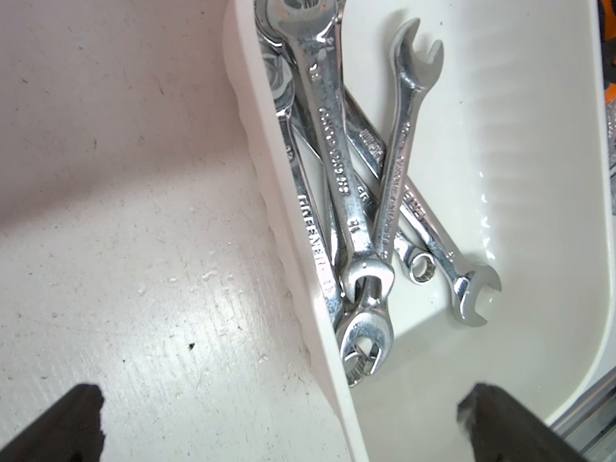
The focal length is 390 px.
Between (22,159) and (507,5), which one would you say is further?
(507,5)

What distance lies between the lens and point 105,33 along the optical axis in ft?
0.465

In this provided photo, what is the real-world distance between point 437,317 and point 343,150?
123 mm

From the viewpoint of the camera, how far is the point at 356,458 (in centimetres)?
15.6

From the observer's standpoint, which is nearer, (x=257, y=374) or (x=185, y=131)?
(x=185, y=131)

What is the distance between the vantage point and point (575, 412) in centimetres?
34.6

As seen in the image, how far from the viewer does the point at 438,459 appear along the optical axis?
0.660 ft

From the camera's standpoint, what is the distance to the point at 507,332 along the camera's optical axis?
0.820 feet

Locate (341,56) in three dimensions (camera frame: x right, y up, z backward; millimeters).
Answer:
(16, 81, -184)

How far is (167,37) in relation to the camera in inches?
5.99

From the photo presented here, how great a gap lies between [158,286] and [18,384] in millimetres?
63

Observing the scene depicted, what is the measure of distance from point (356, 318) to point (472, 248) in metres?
0.094

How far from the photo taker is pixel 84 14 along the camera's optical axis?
5.41 inches

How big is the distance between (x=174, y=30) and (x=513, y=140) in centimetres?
18.8

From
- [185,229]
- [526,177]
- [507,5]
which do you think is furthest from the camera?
[526,177]

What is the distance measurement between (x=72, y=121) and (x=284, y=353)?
0.144 meters

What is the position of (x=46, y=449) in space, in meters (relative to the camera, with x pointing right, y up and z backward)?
(-0.051, -0.039, -0.076)

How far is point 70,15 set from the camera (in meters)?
0.135

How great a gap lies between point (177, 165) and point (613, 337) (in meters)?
0.378

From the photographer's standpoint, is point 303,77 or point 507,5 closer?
point 303,77

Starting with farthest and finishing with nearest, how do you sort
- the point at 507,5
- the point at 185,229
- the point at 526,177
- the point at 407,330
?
the point at 407,330, the point at 526,177, the point at 507,5, the point at 185,229

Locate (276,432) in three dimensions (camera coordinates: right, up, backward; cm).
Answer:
(-1.8, -10.0, -21.7)

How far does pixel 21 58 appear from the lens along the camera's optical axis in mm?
132
